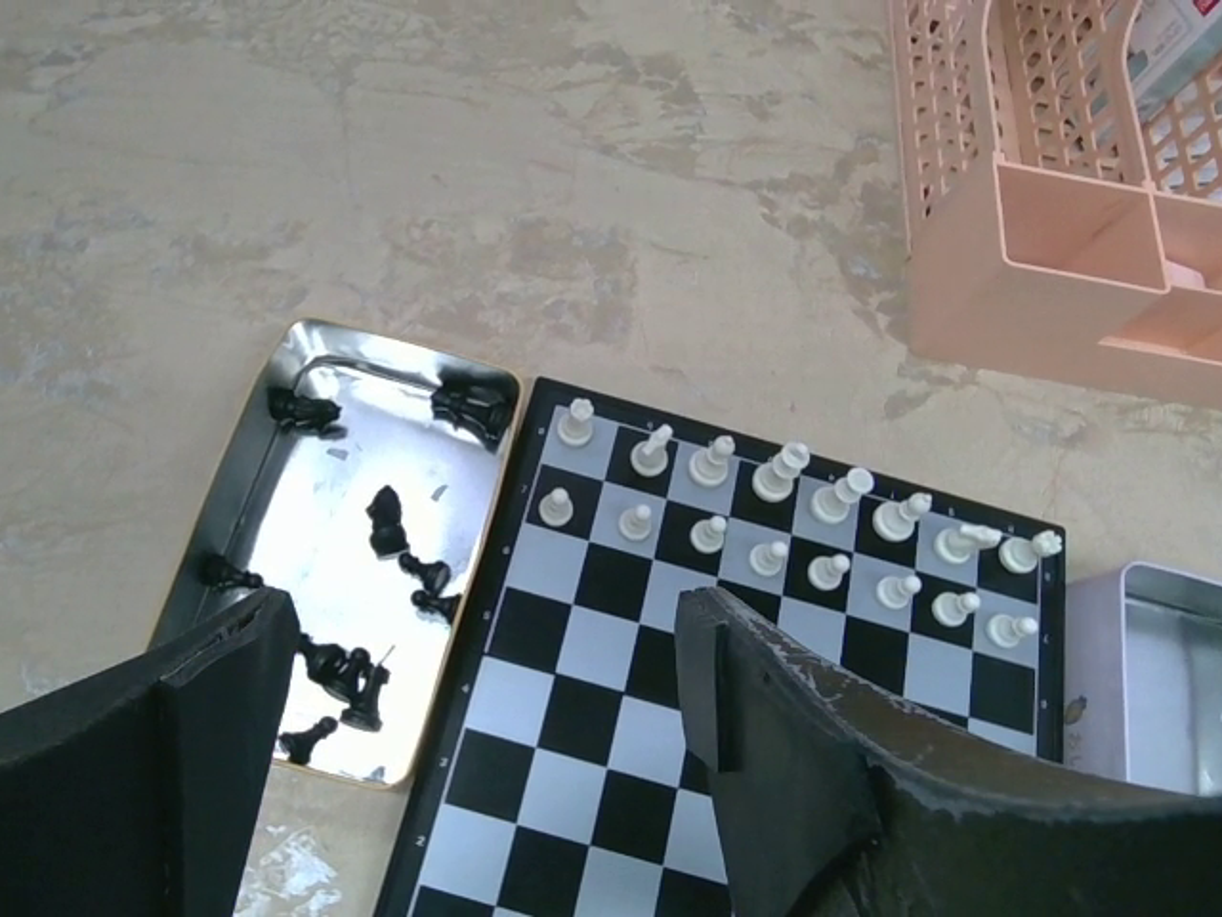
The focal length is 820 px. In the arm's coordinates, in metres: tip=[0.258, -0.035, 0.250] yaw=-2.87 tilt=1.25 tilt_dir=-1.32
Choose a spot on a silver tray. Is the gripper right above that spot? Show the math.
Silver tray: pixel (281, 520)
Where the gripper would land: (470, 736)
Error right in the image ≈ -0.093 m
Error up in the image ≈ 0.098 m
Image right, in the arm's axes = (cos(yaw), sin(yaw)) = (cos(-2.87), sin(-2.87)) = (-0.963, -0.268)
Image up, in the arm's axes = (-sin(yaw), cos(yaw)) = (0.268, -0.963)
Move = error right · image right + error up · image up = -0.093 · (-0.963, -0.268) + 0.098 · (0.268, -0.963) = (0.116, -0.069) m
Target = tip + move = (0.258, -0.035) + (0.116, -0.069) = (0.374, -0.104) m
Distance to move = √(0.116² + (-0.069)²) = 0.135 m
Lined up (within 0.02 m)? 0.135 ≥ 0.02, so no
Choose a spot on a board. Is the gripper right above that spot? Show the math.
Board: pixel (558, 820)
Where the gripper would land: (470, 736)
Error right in the image ≈ 0.037 m
Error up in the image ≈ -0.033 m
Image right, in the arm's axes = (cos(yaw), sin(yaw)) = (cos(-2.87), sin(-2.87)) = (-0.963, -0.268)
Image up, in the arm's axes = (-sin(yaw), cos(yaw)) = (0.268, -0.963)
Move = error right · image right + error up · image up = 0.037 · (-0.963, -0.268) + (-0.033) · (0.268, -0.963) = (-0.044, 0.022) m
Target = tip + move = (0.258, -0.035) + (-0.044, 0.022) = (0.214, -0.013) m
Distance to move = √((-0.044)² + 0.022²) = 0.049 m
Lined up (within 0.02 m)? 0.049 ≥ 0.02, so no
